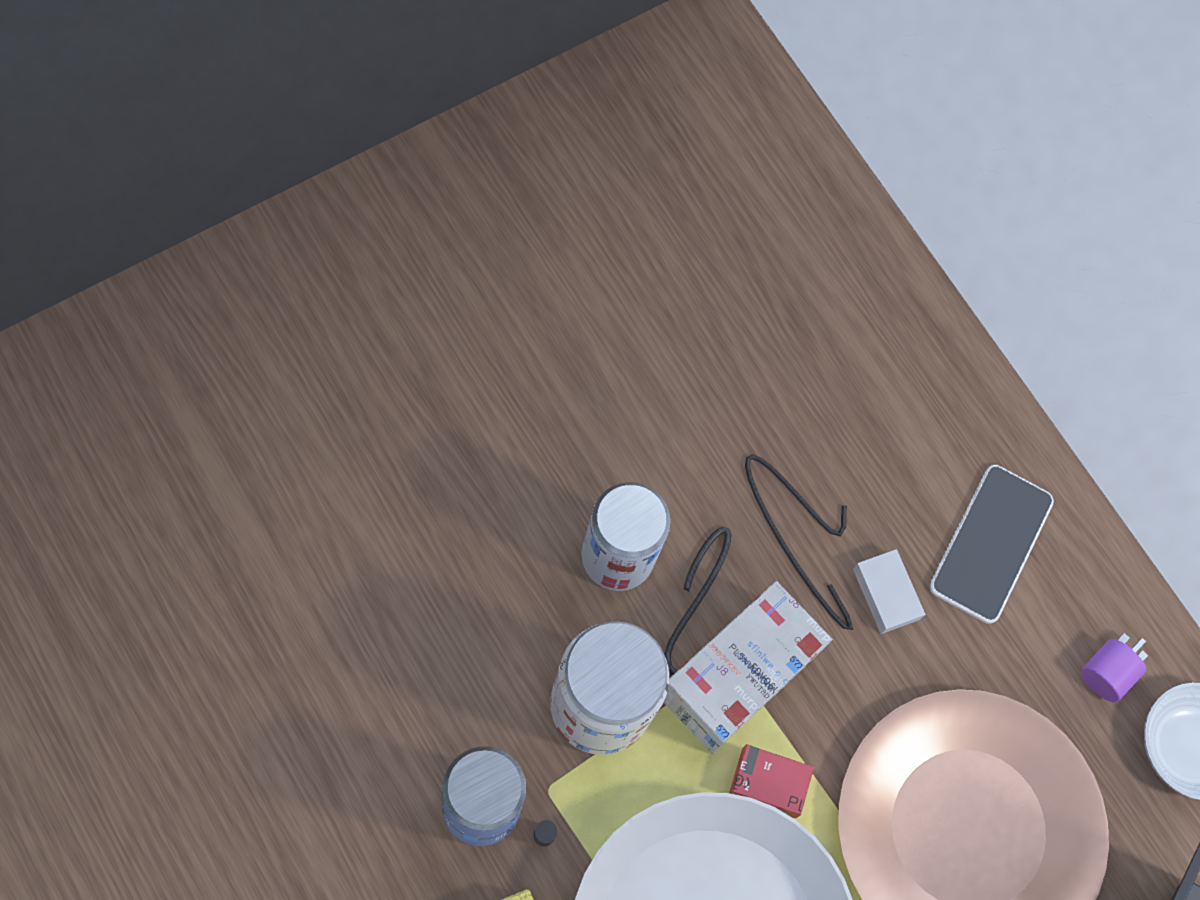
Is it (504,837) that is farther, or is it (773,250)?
(773,250)

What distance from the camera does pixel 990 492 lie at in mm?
1630

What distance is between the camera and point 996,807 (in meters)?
1.540

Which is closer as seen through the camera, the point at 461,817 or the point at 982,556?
the point at 461,817

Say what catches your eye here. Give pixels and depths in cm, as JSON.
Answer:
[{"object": "phone", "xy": [991, 544], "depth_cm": 161.4}, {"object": "can", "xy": [483, 795], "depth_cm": 138.8}]

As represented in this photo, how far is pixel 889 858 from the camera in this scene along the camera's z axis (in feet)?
4.969

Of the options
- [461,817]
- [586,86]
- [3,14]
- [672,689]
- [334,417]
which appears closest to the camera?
[3,14]

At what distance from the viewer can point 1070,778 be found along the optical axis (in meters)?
1.543

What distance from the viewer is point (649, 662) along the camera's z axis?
1410 millimetres

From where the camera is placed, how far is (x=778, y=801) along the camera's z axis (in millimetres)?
1504

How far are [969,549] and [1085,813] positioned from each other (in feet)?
0.830

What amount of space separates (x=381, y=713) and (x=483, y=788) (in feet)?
0.557

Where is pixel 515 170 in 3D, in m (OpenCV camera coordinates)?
(-0.082, -0.270, 1.702)

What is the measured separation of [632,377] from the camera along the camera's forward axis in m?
1.644

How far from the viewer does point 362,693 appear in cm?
152.8

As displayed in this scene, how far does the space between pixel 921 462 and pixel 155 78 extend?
0.762 meters

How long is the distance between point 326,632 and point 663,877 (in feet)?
1.181

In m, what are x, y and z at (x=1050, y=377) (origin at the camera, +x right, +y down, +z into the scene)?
(0.601, -0.097, 2.350)
